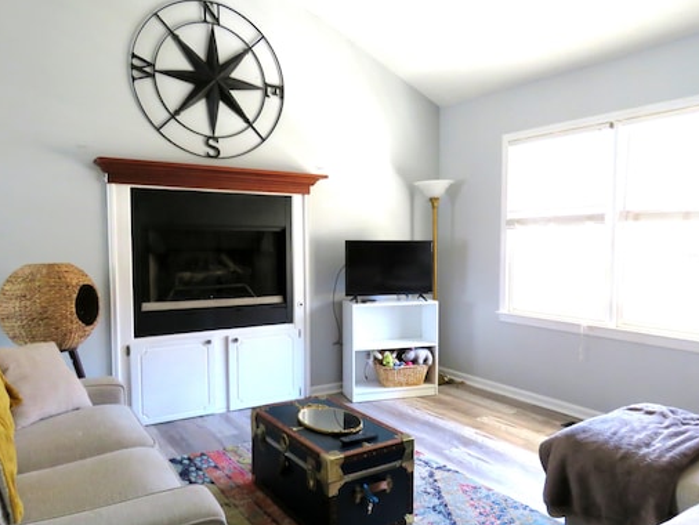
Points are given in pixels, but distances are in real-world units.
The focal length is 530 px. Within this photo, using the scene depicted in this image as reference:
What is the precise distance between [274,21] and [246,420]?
3.01 metres

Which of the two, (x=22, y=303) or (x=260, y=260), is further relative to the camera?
(x=260, y=260)

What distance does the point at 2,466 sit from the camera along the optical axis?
1.39 m

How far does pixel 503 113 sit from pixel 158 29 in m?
2.68

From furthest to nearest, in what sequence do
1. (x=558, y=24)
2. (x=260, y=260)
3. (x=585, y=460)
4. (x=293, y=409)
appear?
1. (x=260, y=260)
2. (x=558, y=24)
3. (x=293, y=409)
4. (x=585, y=460)

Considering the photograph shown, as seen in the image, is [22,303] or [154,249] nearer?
[22,303]

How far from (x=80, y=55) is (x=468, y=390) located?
379cm

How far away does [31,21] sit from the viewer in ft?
11.3

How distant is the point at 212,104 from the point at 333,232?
4.47 feet

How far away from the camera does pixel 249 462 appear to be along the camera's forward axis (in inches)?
123

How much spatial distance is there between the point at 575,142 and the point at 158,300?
3.22m

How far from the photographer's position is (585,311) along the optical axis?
12.4ft

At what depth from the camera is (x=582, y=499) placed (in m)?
2.11

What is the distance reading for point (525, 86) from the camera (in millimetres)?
4181

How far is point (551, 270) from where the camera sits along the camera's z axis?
4038 mm

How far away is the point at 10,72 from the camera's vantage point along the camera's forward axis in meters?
3.39

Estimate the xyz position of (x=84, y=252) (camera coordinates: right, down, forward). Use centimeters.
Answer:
(-172, -7, 360)

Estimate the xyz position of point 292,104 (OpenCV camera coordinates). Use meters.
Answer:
(-0.45, -1.26, 4.31)

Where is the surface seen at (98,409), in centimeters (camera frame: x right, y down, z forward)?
(-121, 72, 265)

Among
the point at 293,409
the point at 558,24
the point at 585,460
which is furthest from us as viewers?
the point at 558,24

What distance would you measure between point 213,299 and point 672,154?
10.8 feet

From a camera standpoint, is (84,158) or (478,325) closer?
(84,158)

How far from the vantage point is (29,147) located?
345 cm
